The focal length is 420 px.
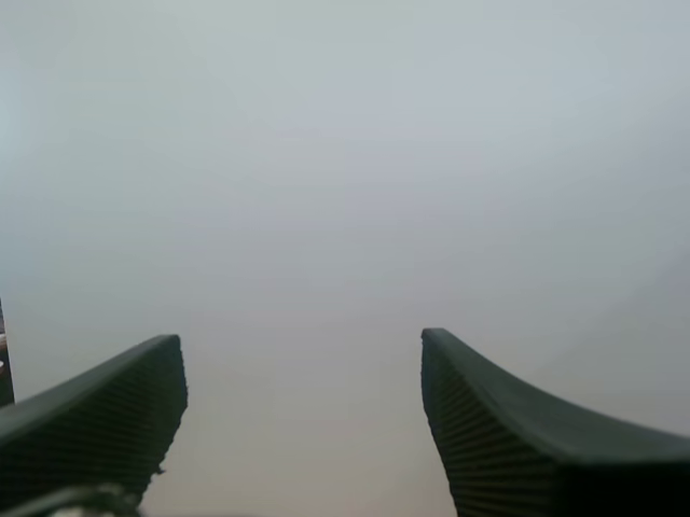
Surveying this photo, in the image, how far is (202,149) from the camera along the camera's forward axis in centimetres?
53.5

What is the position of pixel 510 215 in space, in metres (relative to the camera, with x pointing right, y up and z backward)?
(0.191, 0.050, -0.508)

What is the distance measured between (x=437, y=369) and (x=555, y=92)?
524 millimetres

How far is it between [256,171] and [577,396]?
48.1 centimetres

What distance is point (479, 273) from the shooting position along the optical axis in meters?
0.508

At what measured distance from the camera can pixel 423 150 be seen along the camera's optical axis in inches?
20.51

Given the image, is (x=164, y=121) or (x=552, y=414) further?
(x=164, y=121)

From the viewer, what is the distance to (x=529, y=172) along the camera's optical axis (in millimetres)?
510

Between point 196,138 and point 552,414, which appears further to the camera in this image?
point 196,138

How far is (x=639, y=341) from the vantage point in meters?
0.495

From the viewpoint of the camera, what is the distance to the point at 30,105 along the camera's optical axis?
55.8 cm

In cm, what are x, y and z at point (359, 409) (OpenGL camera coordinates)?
(0.9, -19.0, -52.2)

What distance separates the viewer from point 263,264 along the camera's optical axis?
1.724 feet

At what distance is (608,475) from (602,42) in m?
0.618

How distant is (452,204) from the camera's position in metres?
0.514

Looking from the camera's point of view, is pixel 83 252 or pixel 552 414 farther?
pixel 83 252

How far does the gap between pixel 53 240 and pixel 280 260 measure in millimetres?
300

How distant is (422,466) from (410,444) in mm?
32

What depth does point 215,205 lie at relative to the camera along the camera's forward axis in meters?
0.531

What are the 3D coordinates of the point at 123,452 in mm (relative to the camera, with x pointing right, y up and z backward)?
(-49, -42, -89)

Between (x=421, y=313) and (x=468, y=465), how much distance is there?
17.06 inches
